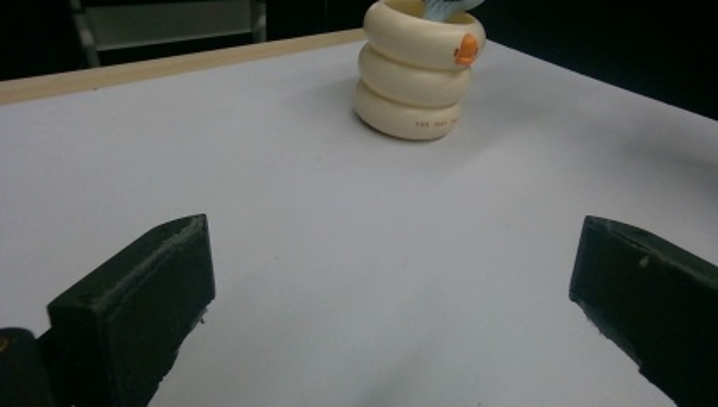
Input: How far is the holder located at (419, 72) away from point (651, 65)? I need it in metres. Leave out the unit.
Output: 0.534
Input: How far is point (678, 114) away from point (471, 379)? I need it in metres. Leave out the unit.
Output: 0.554
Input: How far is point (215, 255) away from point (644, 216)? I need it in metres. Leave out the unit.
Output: 0.333
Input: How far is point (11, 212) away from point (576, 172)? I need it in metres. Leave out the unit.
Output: 0.422
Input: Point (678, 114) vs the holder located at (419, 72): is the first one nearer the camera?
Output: no
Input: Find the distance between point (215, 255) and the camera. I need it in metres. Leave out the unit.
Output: 0.204
